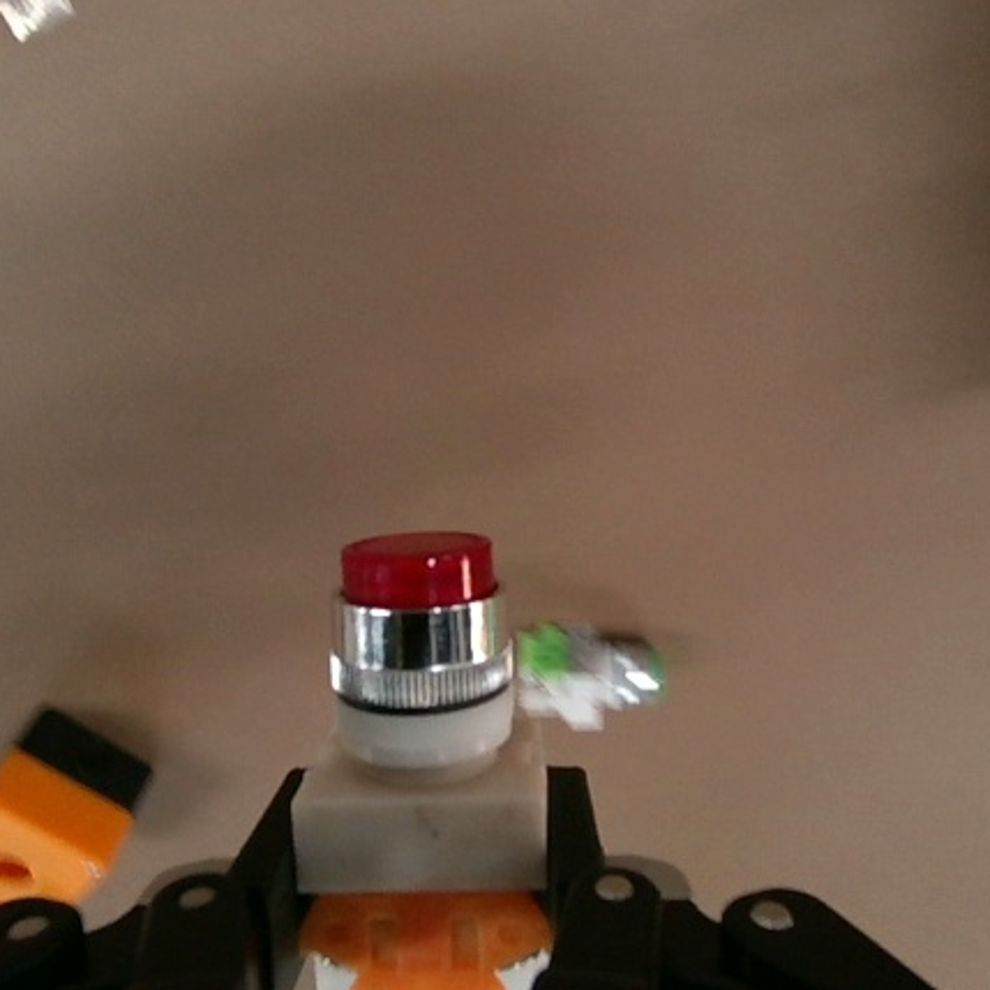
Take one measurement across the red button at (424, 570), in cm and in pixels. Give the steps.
Real size ≈ 2.3 cm
Endpoints: (342, 570), (492, 570)
Size in the image = 492 − 342 = 150 px
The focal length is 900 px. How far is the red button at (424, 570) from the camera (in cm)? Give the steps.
Depth = focal length × real size ÷ size in the image = 900 × 2.3 ÷ 150 = 13.8 cm
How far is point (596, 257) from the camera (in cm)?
33.0
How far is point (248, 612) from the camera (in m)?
0.428
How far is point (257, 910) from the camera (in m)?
0.120
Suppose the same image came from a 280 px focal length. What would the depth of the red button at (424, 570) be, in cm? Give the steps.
Depth = focal length × real size ÷ size in the image = 280 × 2.3 ÷ 150 = 4.3 cm
